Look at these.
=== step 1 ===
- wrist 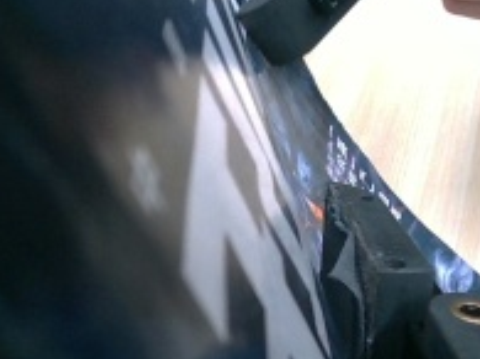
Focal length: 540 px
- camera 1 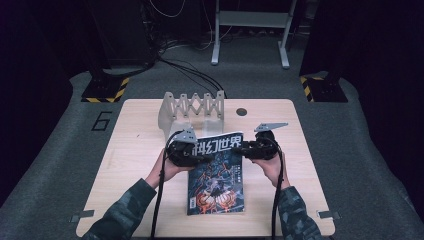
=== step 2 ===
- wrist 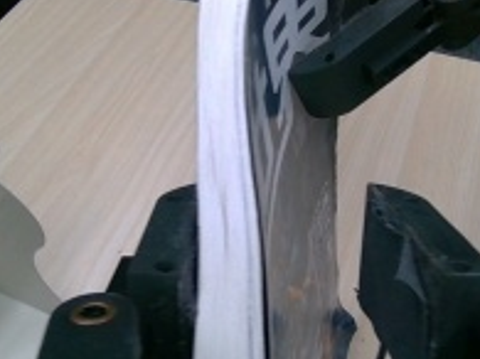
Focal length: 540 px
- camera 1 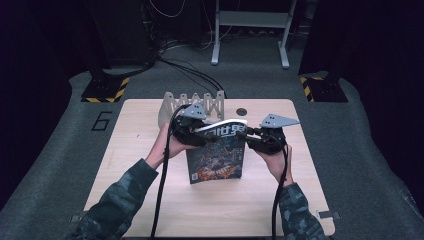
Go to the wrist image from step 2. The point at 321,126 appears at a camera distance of 18 cm.
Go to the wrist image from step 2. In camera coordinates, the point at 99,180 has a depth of 41 cm.
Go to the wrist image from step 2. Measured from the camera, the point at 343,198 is 40 cm away.
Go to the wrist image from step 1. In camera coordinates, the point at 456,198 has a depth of 31 cm.
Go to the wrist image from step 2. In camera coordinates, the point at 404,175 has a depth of 41 cm.
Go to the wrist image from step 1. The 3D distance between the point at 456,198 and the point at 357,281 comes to 25 cm.
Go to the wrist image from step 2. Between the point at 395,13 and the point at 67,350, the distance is 12 cm.
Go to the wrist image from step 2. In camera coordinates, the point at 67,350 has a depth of 6 cm.
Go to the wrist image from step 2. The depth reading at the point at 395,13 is 14 cm.
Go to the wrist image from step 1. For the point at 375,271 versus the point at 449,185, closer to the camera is the point at 375,271.
